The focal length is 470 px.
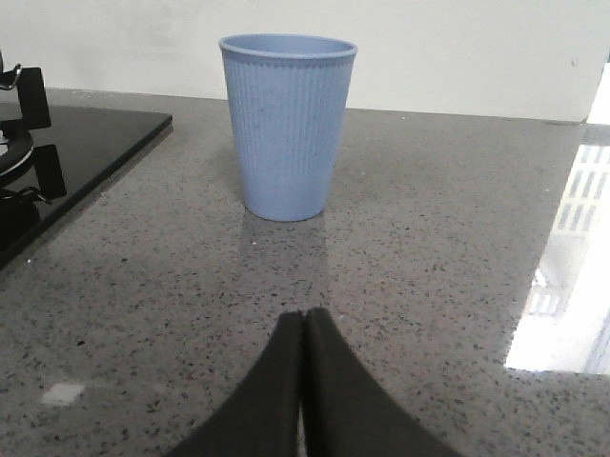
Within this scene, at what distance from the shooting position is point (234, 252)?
26.8cm

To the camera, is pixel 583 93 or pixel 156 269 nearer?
pixel 156 269

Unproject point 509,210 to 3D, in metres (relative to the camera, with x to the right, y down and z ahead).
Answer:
(0.145, -0.006, 0.339)

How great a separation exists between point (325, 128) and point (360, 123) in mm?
243

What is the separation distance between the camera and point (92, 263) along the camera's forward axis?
0.829 ft

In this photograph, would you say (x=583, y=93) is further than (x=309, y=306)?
Yes

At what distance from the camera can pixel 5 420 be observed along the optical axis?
16.6 centimetres

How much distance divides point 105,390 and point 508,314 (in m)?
0.185

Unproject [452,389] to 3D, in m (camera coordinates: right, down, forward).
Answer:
(0.058, 0.069, 0.189)

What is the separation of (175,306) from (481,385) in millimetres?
141

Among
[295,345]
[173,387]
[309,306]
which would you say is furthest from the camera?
[309,306]

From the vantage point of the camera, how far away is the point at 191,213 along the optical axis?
30.8 centimetres

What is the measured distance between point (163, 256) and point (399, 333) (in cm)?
13.5

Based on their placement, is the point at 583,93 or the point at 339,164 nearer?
the point at 339,164

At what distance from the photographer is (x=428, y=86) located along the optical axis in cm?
54.6

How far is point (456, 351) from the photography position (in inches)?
8.18

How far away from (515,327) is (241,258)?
0.475ft

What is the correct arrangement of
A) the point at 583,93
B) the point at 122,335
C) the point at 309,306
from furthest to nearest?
the point at 583,93
the point at 309,306
the point at 122,335

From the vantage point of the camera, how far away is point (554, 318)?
0.233 metres

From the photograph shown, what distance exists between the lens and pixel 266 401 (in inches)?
2.71

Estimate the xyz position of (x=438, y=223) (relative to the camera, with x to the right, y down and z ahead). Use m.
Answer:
(0.087, 0.003, 0.314)

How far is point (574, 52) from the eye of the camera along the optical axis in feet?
1.695

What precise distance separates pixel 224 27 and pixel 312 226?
335 millimetres
